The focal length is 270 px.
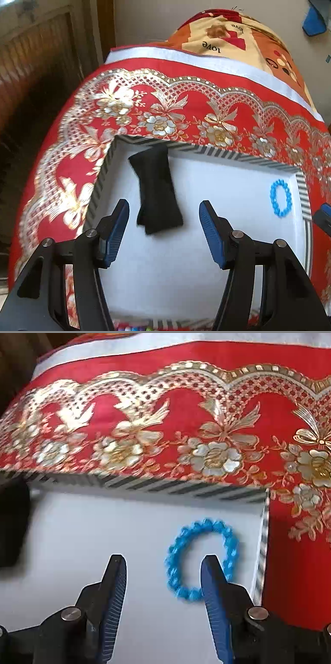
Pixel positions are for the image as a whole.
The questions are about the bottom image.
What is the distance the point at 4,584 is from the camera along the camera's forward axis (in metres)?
0.229

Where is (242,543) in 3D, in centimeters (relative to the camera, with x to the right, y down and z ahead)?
(6.1, 3.5, 20.1)

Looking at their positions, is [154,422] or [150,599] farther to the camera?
[154,422]

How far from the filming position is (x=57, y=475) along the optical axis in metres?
0.252

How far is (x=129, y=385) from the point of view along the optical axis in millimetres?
328

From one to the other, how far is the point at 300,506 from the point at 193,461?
0.114m

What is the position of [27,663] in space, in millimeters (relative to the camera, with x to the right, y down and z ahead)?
(-40, 48, 59)

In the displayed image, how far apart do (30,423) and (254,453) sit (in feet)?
1.153

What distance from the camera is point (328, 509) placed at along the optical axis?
20.0cm

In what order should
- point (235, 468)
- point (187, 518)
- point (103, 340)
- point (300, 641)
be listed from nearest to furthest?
1. point (300, 641)
2. point (187, 518)
3. point (235, 468)
4. point (103, 340)

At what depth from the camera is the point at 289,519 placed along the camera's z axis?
0.207 m

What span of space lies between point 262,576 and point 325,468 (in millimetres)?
141

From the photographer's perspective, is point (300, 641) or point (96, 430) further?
point (96, 430)

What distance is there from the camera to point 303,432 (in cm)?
25.1

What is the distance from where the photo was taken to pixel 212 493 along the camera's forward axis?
0.682 feet

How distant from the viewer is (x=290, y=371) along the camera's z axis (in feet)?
0.873

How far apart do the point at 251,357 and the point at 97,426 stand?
0.217 metres
